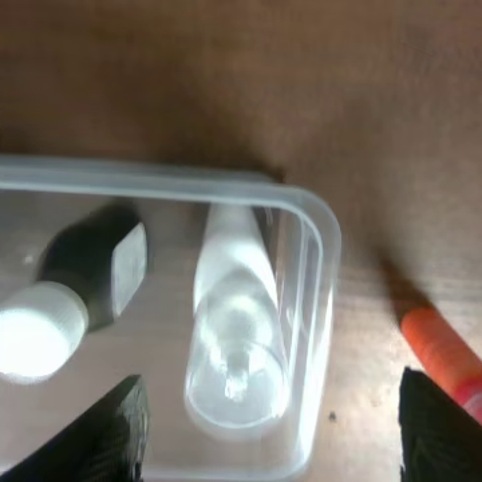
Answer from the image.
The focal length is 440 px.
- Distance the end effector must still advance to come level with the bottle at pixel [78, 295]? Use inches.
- About 2.9 inches.
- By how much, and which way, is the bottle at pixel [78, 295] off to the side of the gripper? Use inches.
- Left: 2.8 inches.
